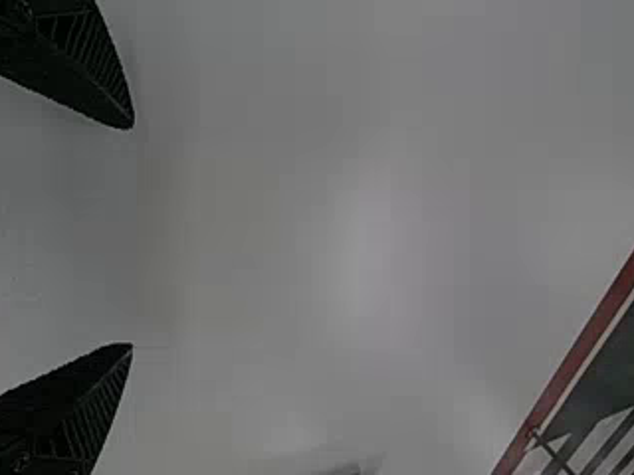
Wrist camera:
<question>Given the spot at (631, 291) and the spot at (141, 274), return the one closer to the camera.</question>
<answer>The spot at (141, 274) is closer to the camera.</answer>
<question>Given the spot at (393, 264) and the spot at (440, 76), return the one closer to the camera.</question>
<answer>The spot at (440, 76) is closer to the camera.</answer>
<question>What distance separates the spot at (327, 216) from the camera?</question>
<answer>Its depth is about 25.8 cm.</answer>
